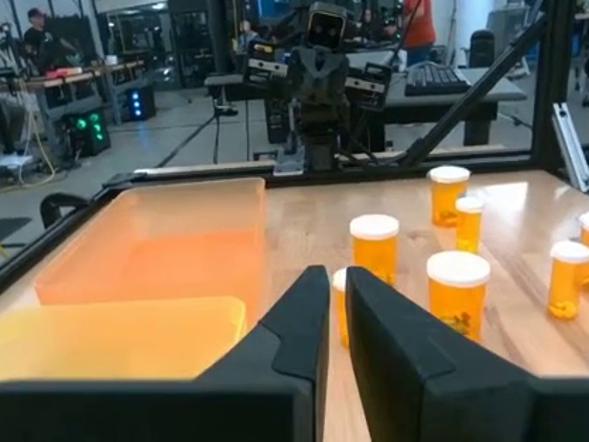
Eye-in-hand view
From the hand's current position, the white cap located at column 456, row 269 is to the right.
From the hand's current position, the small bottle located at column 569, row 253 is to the right.
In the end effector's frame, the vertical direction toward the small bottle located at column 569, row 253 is down.
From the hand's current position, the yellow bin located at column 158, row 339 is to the left.
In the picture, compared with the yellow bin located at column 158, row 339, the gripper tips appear higher.
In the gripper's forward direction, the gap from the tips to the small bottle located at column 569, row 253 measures 22.7 cm.
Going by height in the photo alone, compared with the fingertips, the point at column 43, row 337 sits lower.
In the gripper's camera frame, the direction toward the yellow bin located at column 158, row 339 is down.
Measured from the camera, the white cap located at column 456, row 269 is 33.9 cm away.
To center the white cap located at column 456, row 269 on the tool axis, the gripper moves 10.8 cm right and 10.2 cm down.
